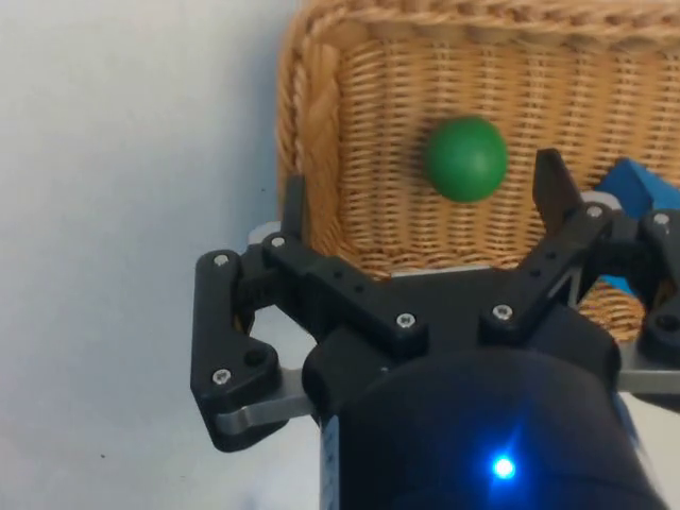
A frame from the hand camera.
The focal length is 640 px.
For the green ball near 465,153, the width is 4 centimeters.
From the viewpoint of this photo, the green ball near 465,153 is 33 centimeters away.
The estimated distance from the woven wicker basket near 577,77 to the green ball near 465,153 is 7 centimeters.
